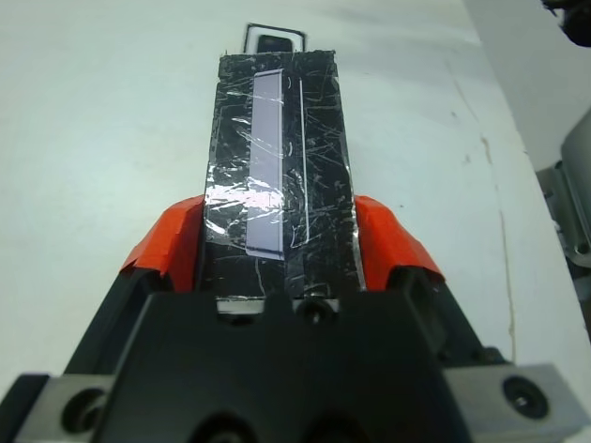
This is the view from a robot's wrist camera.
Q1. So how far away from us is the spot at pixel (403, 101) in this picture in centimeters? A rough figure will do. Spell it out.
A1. Twenty-five centimetres.

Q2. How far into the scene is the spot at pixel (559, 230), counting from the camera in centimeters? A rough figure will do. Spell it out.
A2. Twenty-seven centimetres.

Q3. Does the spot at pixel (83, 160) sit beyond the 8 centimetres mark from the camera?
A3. Yes.

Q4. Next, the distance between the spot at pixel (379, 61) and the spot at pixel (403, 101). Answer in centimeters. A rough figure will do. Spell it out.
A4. Five centimetres.

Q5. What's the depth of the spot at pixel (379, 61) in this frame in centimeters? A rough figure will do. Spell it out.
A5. Twenty-seven centimetres.

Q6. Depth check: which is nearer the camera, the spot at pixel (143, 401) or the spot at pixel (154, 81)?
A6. The spot at pixel (143, 401).

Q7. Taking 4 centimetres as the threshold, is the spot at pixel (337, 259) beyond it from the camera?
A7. Yes.

